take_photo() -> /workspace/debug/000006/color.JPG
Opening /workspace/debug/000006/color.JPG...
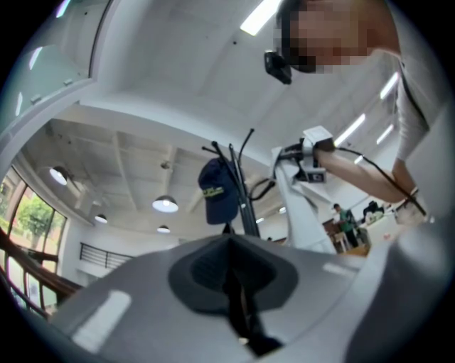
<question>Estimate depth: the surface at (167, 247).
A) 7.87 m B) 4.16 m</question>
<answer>B)</answer>
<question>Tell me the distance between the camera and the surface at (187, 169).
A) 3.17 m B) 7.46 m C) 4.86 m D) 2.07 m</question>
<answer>A)</answer>
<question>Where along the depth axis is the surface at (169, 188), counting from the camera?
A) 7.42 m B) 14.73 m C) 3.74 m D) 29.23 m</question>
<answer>C)</answer>
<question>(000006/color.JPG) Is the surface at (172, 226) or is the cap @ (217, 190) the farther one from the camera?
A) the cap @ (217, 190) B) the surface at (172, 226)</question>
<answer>B)</answer>
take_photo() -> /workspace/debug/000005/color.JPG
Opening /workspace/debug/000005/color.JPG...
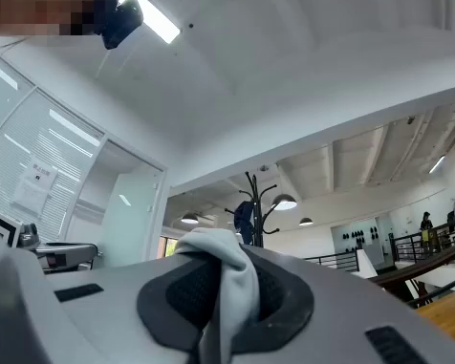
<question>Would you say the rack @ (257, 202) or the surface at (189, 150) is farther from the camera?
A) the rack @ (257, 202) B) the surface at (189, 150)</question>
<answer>B)</answer>
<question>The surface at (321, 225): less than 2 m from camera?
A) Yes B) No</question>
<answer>B)</answer>
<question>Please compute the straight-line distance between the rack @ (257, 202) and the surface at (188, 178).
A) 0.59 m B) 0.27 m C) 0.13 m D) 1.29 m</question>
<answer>D)</answer>
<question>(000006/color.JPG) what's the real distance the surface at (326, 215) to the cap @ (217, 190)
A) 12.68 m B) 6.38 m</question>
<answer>B)</answer>
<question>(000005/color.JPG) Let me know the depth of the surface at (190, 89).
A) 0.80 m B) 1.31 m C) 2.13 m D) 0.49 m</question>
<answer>C)</answer>
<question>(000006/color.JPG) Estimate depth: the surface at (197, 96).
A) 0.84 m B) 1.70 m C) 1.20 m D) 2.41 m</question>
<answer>B)</answer>
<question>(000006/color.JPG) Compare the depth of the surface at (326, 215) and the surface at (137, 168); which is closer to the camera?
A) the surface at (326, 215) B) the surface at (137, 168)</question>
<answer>B)</answer>
